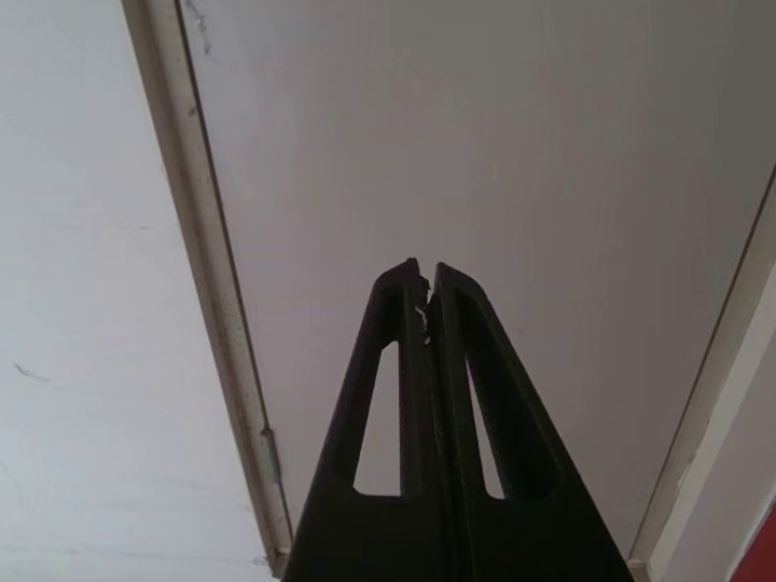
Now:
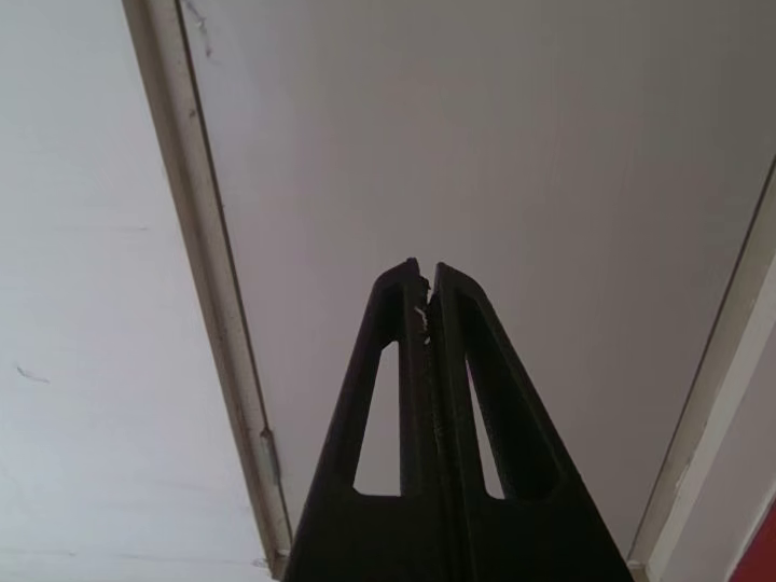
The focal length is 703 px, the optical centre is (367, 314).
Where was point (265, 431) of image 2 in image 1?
[265, 430]
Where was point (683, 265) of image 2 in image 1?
[686, 265]
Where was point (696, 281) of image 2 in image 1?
[699, 281]
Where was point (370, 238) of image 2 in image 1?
[370, 237]
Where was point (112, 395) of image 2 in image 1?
[112, 393]
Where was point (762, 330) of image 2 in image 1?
[765, 330]
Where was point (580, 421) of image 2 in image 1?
[581, 421]
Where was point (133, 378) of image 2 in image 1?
[132, 377]
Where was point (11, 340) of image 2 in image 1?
[10, 338]
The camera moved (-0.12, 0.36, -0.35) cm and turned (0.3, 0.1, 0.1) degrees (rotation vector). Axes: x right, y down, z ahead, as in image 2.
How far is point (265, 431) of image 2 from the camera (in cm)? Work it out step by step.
Same point in image 1: (265, 430)
Lens distortion: small
With the camera's turn undone = (265, 430) rotated by (-0.3, -0.1, -0.1) degrees = (264, 434)
Disparity in y = 434 - 431 = 3 px, too small to triangulate
Estimated depth ~ 89.2 cm
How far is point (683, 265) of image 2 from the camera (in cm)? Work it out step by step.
Same point in image 1: (686, 265)
Lens distortion: small
With the camera's turn undone = (686, 265) rotated by (-0.3, -0.1, -0.1) degrees = (684, 268)
Disparity in y = 268 - 265 = 3 px, too small to triangulate
Estimated depth ~ 68.5 cm
